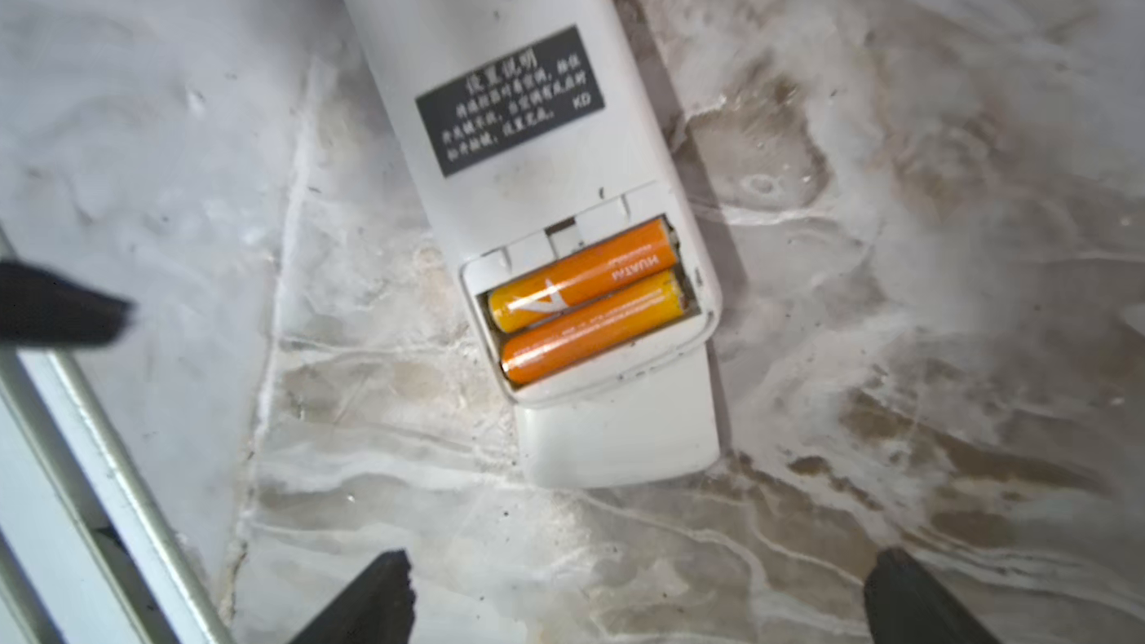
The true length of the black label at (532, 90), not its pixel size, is 3.6cm.
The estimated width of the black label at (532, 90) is 1.7cm.
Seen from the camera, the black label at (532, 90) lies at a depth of 11.5cm.
